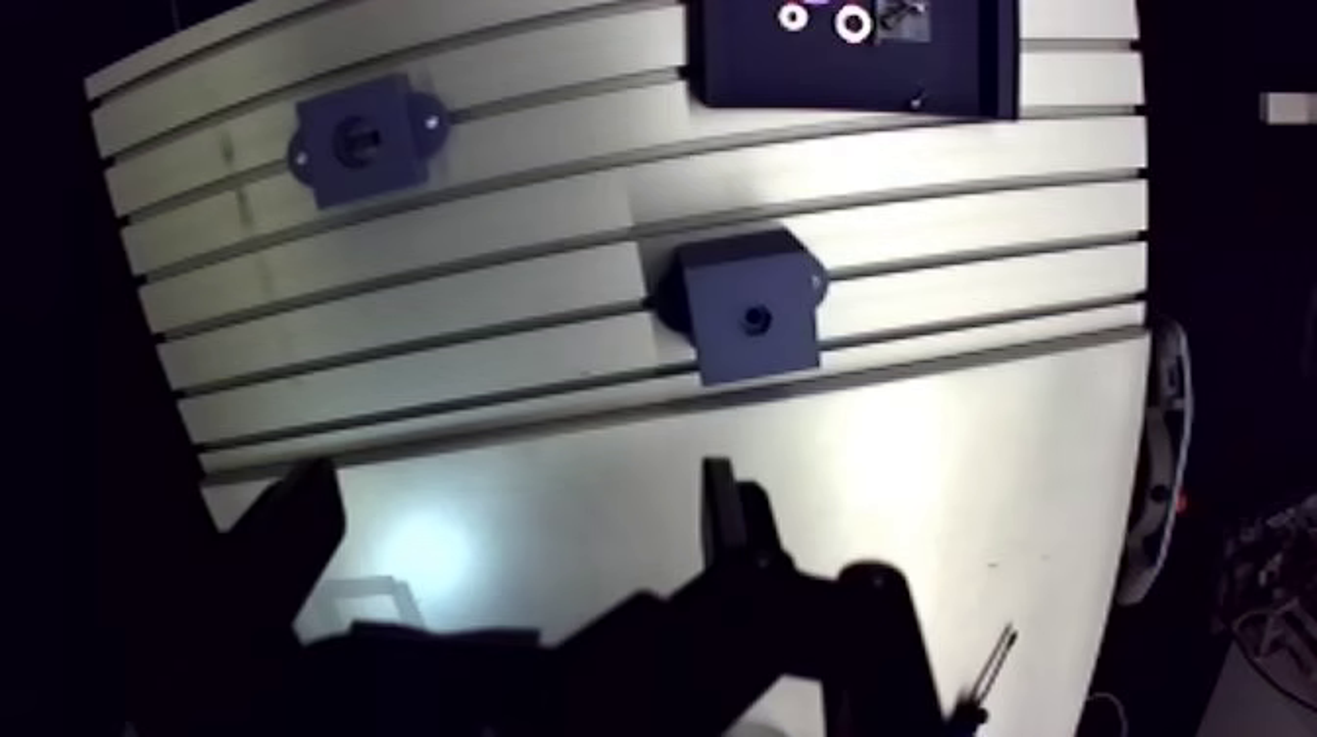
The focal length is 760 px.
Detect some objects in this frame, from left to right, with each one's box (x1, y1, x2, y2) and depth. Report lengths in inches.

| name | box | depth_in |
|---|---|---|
| dark blue block | [288, 74, 449, 208] | 17.9 |
| dark blue block | [676, 229, 825, 386] | 17.2 |

